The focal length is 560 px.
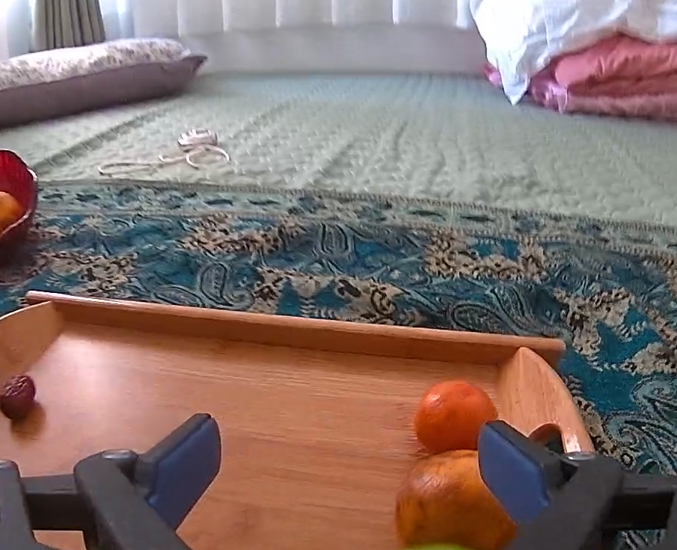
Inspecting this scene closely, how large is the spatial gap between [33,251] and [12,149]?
614 mm

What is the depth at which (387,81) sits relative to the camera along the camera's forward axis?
1436 mm

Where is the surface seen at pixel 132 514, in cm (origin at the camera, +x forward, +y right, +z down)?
(7.2, -3.0, 3.4)

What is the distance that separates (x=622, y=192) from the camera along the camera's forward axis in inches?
26.19

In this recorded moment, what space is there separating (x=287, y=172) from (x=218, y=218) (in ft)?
0.567

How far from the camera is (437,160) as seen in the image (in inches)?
30.41

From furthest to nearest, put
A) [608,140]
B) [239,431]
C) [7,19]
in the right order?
[7,19]
[608,140]
[239,431]

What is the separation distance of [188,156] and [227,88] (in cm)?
69.8

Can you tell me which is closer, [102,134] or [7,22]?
[102,134]

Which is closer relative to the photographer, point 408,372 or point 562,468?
point 562,468

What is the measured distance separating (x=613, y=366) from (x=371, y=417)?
0.167 meters

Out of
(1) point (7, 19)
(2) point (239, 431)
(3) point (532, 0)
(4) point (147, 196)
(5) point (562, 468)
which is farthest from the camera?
(1) point (7, 19)

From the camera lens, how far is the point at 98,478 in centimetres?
8.2

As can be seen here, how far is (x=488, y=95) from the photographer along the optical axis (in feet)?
4.234

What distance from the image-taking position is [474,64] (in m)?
1.520

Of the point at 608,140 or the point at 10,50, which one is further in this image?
the point at 10,50

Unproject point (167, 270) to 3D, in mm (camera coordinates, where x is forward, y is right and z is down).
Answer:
(458, -145, -4)

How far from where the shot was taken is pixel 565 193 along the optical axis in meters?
0.653

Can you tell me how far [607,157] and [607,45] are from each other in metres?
0.469

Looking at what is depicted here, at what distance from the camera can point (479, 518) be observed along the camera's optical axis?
0.185 m

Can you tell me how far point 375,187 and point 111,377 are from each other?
416 mm

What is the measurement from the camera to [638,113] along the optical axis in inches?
43.68

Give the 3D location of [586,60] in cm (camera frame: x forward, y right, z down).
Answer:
(109.6, 55.1, -48.4)
